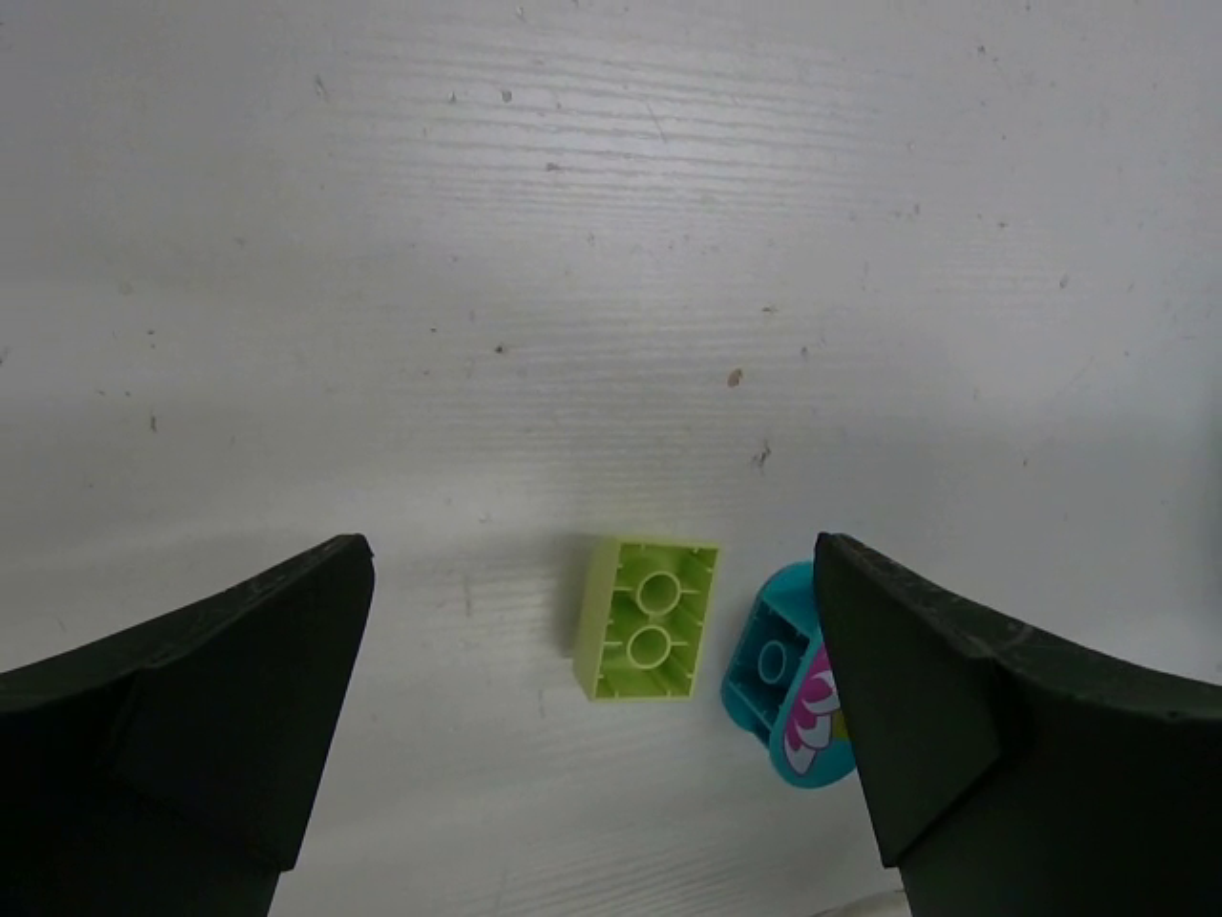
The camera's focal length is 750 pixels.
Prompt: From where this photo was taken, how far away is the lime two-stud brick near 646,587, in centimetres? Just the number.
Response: 21.2

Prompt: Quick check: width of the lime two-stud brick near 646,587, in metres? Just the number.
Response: 0.035

